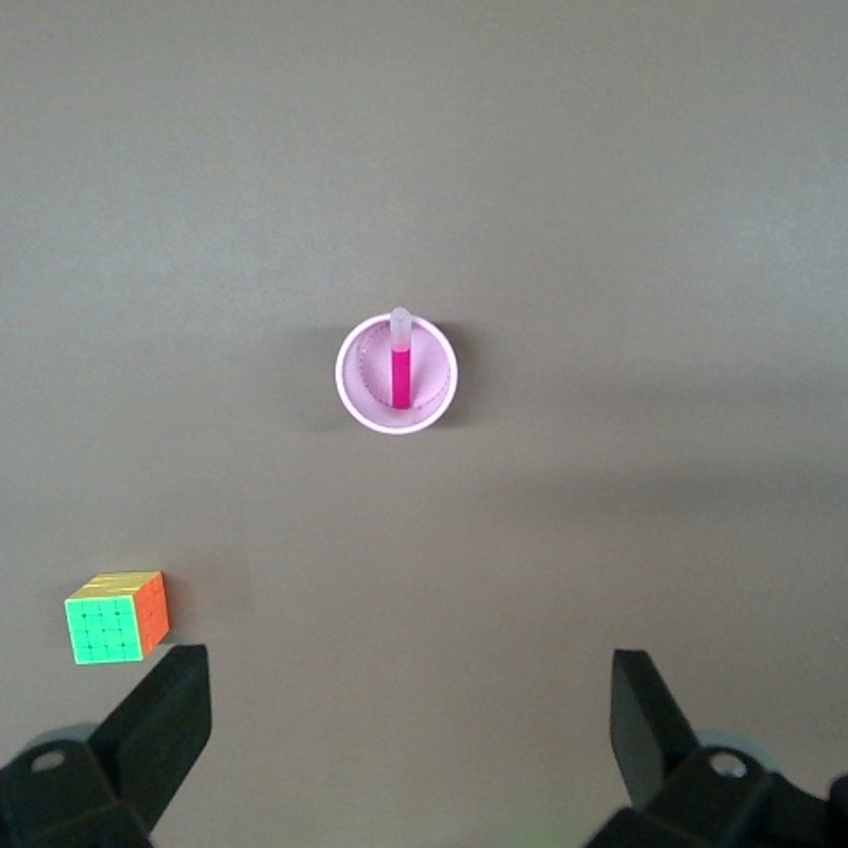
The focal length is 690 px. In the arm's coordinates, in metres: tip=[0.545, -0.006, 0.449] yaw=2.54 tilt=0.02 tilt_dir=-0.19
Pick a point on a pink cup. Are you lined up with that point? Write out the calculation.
Pink cup: pixel (364, 375)
Going straight down, the gripper lands at: (454, 451)
Offset right in the picture ≈ -0.075 m
Offset up in the picture ≈ 0.070 m
Picture right, in the arm's axes = (cos(yaw), sin(yaw)) = (cos(2.54), sin(2.54)) = (-0.824, 0.566)
Picture up, in the arm's axes = (-sin(yaw), cos(yaw)) = (-0.566, -0.824)
Move = offset right * picture right + offset up * picture up = -0.075 * (-0.824, 0.566) + 0.070 * (-0.566, -0.824) = (0.022, -0.100) m
Target = tip + move = (0.545, -0.006) + (0.022, -0.100) = (0.567, -0.106) m
Length of the move = sqrt(0.022^2 + (-0.100)^2) = 0.102 m
Lined up (within 0.02 m)? 0.102 >= 0.02, so no
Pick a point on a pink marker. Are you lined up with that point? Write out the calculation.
Pink marker: pixel (400, 318)
Going straight down, the gripper lands at: (454, 451)
Offset right in the picture ≈ -0.032 m
Offset up in the picture ≈ 0.110 m
Picture right, in the arm's axes = (cos(yaw), sin(yaw)) = (cos(2.54), sin(2.54)) = (-0.824, 0.566)
Picture up, in the arm's axes = (-sin(yaw), cos(yaw)) = (-0.566, -0.824)
Move = offset right * picture right + offset up * picture up = -0.032 * (-0.824, 0.566) + 0.110 * (-0.566, -0.824) = (-0.036, -0.109) m
Target = tip + move = (0.545, -0.006) + (-0.036, -0.109) = (0.509, -0.115) m
Length of the move = sqrt((-0.036)^2 + (-0.109)^2) = 0.115 m
Lined up (within 0.02 m)? 0.115 >= 0.02, so no
